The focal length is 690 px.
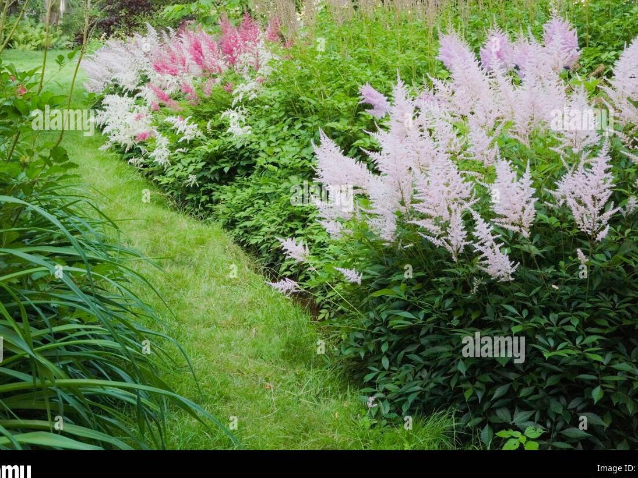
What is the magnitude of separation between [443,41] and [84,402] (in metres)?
3.35

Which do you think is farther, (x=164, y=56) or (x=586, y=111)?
(x=164, y=56)

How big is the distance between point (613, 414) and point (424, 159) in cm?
136

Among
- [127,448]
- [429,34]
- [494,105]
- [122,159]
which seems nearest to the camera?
[127,448]

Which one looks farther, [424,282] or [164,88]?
[164,88]

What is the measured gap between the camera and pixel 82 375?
2.78 metres

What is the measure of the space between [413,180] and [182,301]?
1754mm

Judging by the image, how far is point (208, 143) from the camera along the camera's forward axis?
654cm

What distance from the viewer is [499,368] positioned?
302 cm

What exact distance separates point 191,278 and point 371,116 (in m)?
1.76

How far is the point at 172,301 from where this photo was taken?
14.1ft

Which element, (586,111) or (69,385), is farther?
(586,111)

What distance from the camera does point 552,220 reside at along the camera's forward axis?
9.85ft

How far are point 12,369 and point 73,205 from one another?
102 inches

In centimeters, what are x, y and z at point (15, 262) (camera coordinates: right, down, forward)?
(-123, 9, 280)

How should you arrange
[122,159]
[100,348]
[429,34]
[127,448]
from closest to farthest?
1. [127,448]
2. [100,348]
3. [429,34]
4. [122,159]

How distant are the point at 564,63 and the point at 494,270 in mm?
1588

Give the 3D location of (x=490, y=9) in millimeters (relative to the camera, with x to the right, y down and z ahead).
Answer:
(1823, -2443, 7296)

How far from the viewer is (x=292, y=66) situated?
6614mm

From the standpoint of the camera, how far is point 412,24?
6810 mm

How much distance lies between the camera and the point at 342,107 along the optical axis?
5.69m

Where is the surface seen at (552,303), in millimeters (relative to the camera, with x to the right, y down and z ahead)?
(997, 276, 2958)

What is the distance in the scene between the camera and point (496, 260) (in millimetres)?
2881
